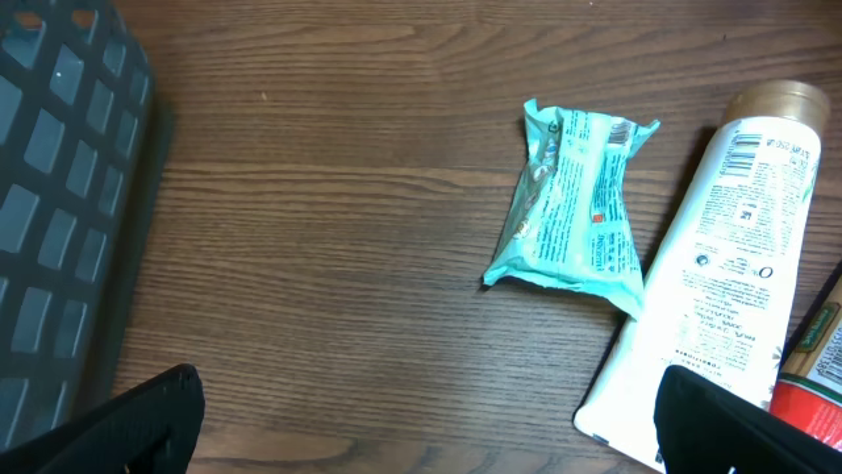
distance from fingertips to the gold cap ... 25.4 centimetres
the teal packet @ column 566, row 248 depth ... 22.0 centimetres
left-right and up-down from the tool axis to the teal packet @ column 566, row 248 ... Right 7.4 centimetres / down 2.9 centimetres
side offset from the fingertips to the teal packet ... Right 7.4 centimetres
